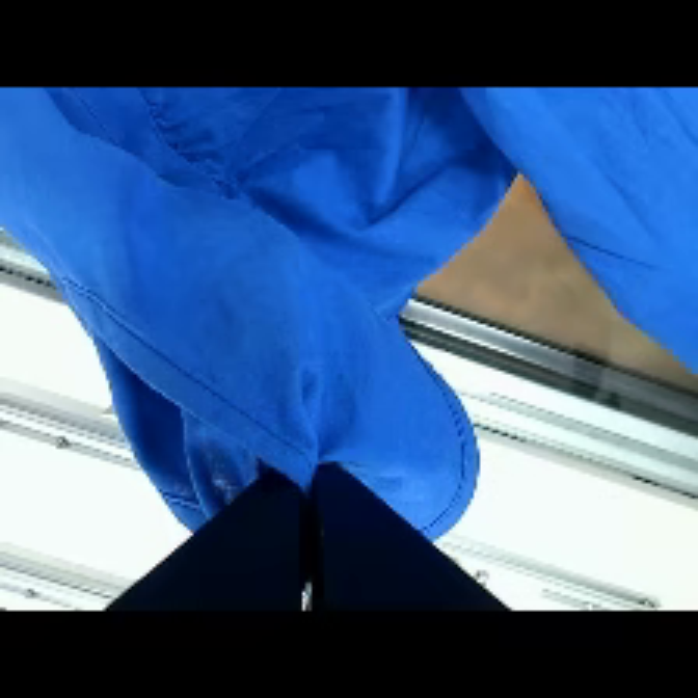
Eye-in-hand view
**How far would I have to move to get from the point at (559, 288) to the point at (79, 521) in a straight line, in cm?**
35.4

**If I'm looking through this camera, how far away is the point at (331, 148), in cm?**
35.1

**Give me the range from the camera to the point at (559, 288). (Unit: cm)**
40.7

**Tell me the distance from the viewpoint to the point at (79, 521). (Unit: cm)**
50.7

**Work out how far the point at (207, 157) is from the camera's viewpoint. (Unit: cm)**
35.3

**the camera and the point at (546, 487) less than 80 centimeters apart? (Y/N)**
Y

